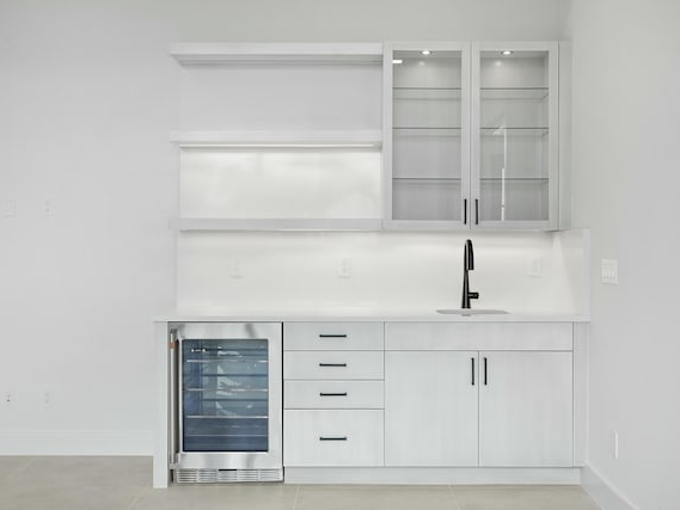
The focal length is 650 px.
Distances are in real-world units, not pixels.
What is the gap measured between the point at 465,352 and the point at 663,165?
1.34 metres

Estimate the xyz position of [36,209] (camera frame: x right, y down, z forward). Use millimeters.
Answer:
(-1843, -276, 3963)

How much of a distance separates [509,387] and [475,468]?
47 centimetres

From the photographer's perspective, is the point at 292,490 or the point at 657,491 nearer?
the point at 657,491

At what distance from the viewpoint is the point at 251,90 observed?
387cm

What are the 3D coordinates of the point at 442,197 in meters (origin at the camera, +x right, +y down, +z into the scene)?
(0.58, -0.33, 3.67)

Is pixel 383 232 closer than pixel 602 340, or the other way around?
pixel 602 340

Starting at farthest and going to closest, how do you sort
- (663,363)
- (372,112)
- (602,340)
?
(372,112), (602,340), (663,363)

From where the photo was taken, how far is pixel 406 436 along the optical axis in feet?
11.0

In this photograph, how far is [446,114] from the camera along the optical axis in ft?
12.0

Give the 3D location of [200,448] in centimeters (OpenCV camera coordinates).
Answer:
(-73, 101, 340)

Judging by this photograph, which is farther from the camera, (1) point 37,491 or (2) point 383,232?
(2) point 383,232

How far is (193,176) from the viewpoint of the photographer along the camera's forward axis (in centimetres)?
394

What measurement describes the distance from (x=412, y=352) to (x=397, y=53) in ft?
5.51

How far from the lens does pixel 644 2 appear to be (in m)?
2.69

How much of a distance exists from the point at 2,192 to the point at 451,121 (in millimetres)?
2724

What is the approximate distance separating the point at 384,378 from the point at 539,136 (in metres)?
1.61

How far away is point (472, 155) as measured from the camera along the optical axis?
3.61m

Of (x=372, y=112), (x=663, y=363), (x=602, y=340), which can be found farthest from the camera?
(x=372, y=112)

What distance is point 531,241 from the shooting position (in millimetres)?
3923

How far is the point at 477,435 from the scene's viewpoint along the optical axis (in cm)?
333

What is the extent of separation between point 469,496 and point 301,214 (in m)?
1.85

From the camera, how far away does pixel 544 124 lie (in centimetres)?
363
